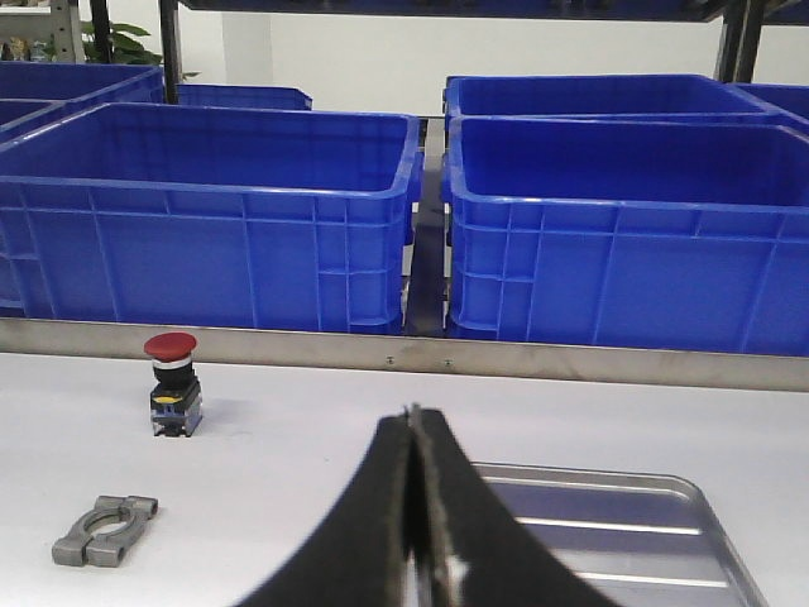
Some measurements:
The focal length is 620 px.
(1) the depth at the tray at 641,536?
A) 40.0 cm
B) 20.8 cm
Solution: A
(2) To aim at the tray at 641,536, where should the TCP go, across and up or down?
A) left: 14.9 cm, then down: 21.7 cm
B) right: 14.9 cm, then up: 21.7 cm
C) left: 14.9 cm, then up: 21.7 cm
D) right: 14.9 cm, then down: 21.7 cm
Solution: D
